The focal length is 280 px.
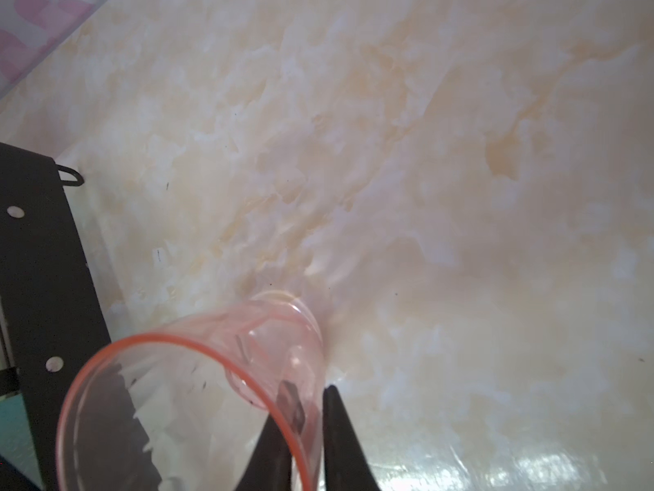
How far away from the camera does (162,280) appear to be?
193 mm

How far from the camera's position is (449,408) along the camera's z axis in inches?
5.65

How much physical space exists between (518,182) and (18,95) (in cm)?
42.7

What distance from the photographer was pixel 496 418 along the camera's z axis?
5.45 inches

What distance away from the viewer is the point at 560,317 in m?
0.13

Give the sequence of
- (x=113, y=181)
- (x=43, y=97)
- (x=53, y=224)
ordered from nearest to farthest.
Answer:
(x=53, y=224)
(x=113, y=181)
(x=43, y=97)

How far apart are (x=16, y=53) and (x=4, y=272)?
0.27m

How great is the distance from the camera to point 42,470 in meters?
0.12

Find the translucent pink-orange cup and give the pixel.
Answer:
[212,361]

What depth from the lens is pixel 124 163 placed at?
0.680 ft

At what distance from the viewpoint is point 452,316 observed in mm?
145

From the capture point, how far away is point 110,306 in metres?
0.20

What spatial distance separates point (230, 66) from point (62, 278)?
6.83 inches

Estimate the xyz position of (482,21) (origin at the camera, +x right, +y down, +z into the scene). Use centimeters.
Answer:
(7.8, -10.7, 14.7)

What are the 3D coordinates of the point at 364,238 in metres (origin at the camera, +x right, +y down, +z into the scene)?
(0.021, -0.003, 0.158)

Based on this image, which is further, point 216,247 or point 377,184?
point 216,247

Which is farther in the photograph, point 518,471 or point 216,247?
point 216,247
